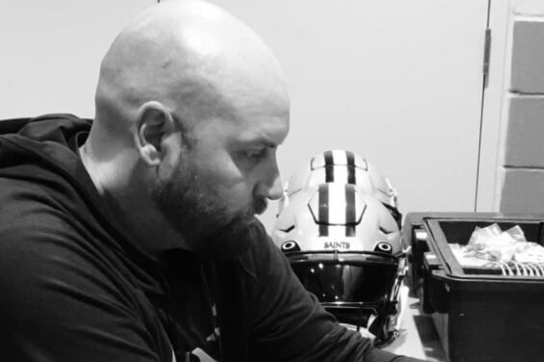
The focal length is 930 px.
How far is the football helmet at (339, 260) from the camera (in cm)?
162.0
